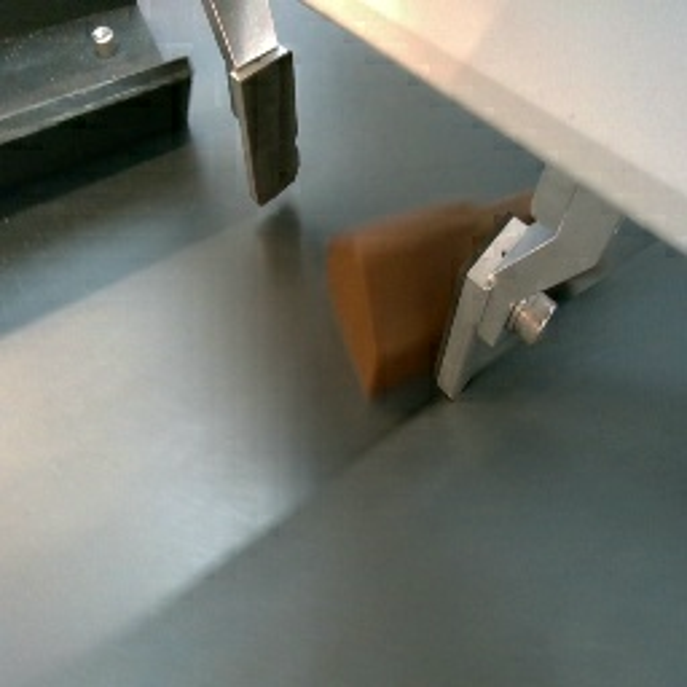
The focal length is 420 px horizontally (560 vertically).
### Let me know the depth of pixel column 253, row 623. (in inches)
4.5 inches

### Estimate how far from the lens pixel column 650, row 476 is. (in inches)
5.5 inches

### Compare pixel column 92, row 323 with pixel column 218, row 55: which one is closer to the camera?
pixel column 92, row 323

